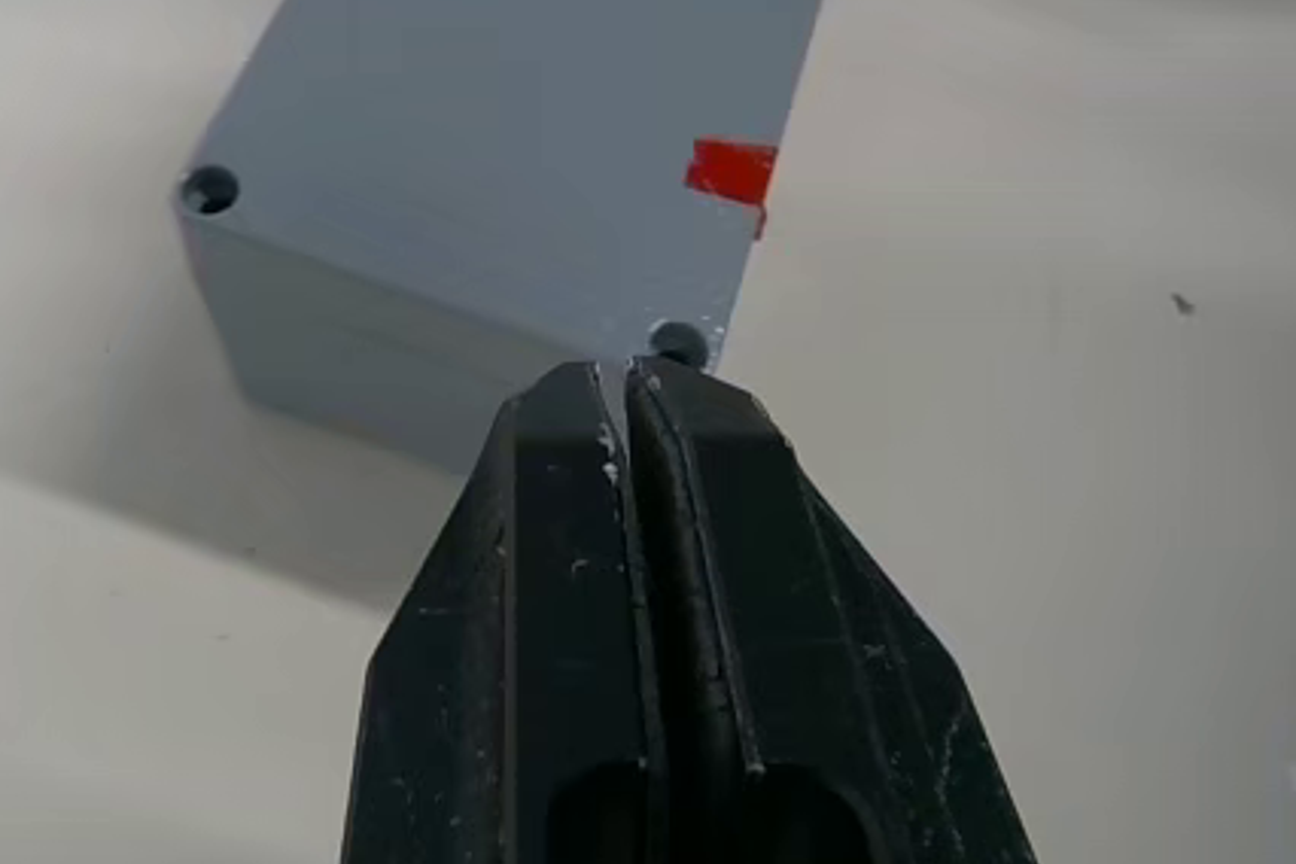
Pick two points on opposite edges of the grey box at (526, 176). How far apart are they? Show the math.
Real span ≈ 6.9 cm
Endpoints: (235, 88), (750, 245)
Apparent span = √((750 - 235)² + (245 - 88)²) = 538 px
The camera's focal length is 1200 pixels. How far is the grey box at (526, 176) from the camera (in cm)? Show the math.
Distance from the camera = focal length × real span / apparent span = 1200 × 6.9 / 538 = 15.4 cm
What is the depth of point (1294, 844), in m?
0.17
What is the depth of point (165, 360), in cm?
19.5
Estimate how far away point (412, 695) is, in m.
0.06
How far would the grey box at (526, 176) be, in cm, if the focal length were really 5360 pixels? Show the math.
Distance from the camera = focal length × real span / apparent span = 5360 × 6.9 / 538 = 68.7 cm
